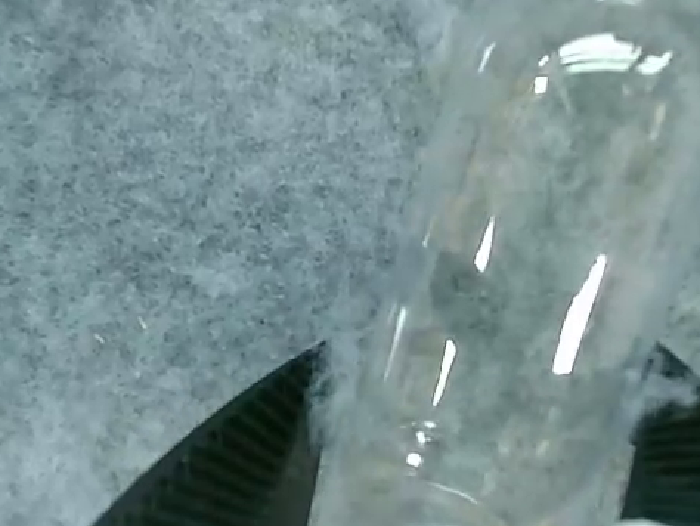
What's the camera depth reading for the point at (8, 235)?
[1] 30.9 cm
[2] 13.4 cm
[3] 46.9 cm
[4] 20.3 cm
[2]
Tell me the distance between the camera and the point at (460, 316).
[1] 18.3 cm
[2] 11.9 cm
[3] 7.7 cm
[2]
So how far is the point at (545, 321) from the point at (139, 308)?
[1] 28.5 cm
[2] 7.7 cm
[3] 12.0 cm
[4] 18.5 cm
[2]
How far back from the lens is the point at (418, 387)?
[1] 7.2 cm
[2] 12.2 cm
[2]
